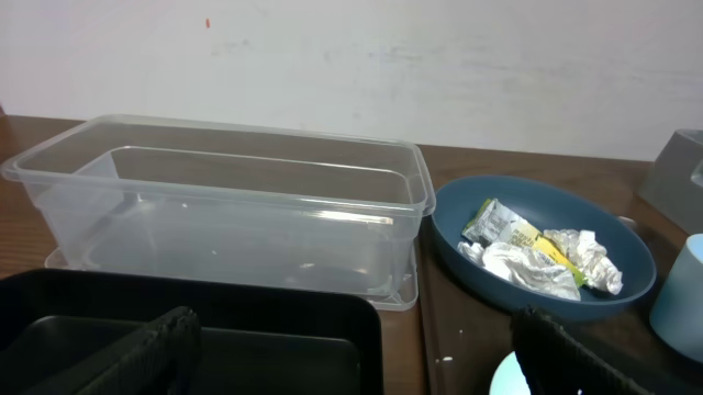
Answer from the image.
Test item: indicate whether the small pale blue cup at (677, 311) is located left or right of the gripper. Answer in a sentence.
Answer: Aligning the TCP with the small pale blue cup at (677, 311) requires a shift to the right.
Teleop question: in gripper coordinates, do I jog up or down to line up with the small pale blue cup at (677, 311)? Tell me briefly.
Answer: Go down.
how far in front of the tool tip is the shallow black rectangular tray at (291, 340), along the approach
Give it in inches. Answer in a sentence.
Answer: Looking down the gripper's axis, the fingertips are behind the shallow black rectangular tray at (291, 340) by 4.9 in.
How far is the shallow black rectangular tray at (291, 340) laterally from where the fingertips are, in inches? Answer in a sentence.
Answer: For the fingers to line up with the shallow black rectangular tray at (291, 340), the hand should shift 1.9 in to the left.
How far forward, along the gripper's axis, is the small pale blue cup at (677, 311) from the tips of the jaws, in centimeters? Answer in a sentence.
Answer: The approach-axis offset between the TCP and the small pale blue cup at (677, 311) is 14.4 cm.
